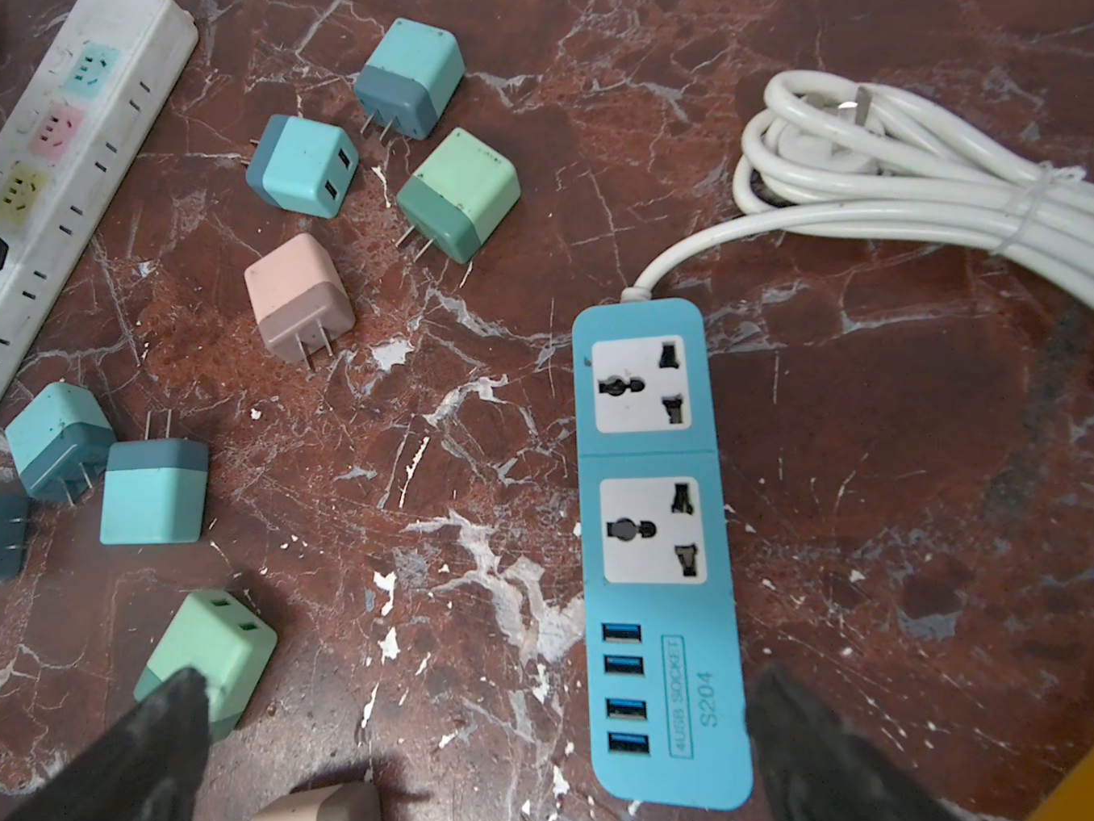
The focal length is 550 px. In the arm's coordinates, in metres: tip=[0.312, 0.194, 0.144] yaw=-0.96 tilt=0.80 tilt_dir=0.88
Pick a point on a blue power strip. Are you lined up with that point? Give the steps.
Blue power strip: at (662, 639)
Going straight down, the gripper lands at: (568, 623)
Offset right in the image ≈ 0.035 m
Offset up in the image ≈ -0.001 m
Image right, in the arm's axes = (cos(yaw), sin(yaw)) = (cos(-0.96), sin(-0.96)) = (0.574, -0.819)
Image up, in the arm's axes = (-sin(yaw), cos(yaw)) = (0.819, 0.574)
Move = offset right * image right + offset up * image up = 0.035 * (0.574, -0.819) + (-0.001) * (0.819, 0.574) = (0.019, -0.029) m
Goal = tip + move = (0.312, 0.194) + (0.019, -0.029) = (0.331, 0.165) m
Distance to move = sqrt(0.019^2 + (-0.029)^2) = 0.035 m
Lined up (within 0.02 m)? 0.035 >= 0.02, so no
